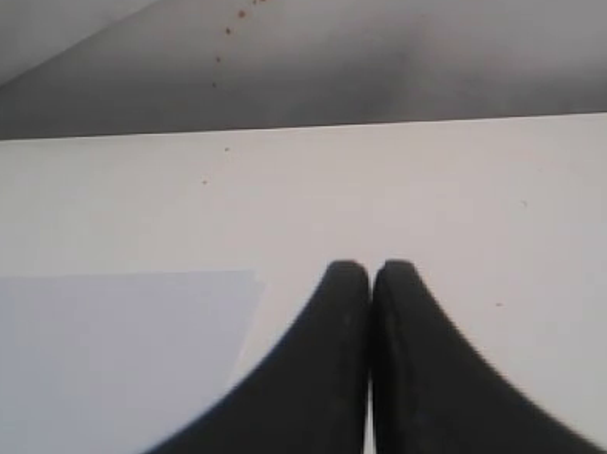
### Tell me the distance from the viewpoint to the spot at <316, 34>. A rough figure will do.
About 70 cm

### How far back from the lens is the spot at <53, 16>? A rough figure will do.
About 73 cm

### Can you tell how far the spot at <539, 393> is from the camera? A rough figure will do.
About 42 cm

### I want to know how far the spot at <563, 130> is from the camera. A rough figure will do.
About 61 cm

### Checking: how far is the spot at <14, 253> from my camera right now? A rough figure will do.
About 61 cm

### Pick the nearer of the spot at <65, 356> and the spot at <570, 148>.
The spot at <65, 356>

